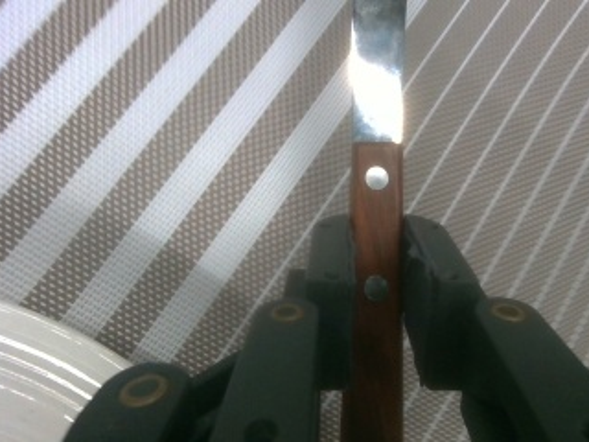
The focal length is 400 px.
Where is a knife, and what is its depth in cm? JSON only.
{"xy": [370, 418], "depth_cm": 8.3}
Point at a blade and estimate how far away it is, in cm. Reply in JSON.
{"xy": [376, 116], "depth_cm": 9.1}
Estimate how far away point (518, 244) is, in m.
0.161
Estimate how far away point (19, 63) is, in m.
0.124
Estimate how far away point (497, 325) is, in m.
0.065
